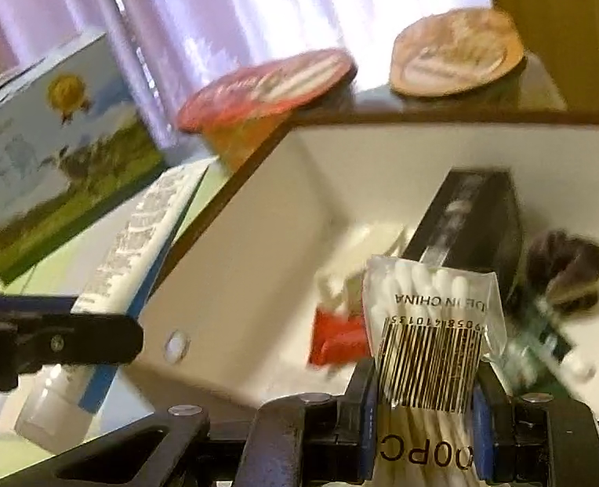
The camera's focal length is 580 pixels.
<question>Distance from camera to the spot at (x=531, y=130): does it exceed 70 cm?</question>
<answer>no</answer>
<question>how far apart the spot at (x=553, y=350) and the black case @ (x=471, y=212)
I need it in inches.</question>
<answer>around 4.0 in</answer>
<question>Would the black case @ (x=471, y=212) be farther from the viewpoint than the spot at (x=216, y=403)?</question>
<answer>yes</answer>
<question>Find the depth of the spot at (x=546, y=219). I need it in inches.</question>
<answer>around 15.7 in</answer>
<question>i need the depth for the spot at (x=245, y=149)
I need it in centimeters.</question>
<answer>around 60.6 cm</answer>
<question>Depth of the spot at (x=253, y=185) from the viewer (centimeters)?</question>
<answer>around 44.0 cm</answer>
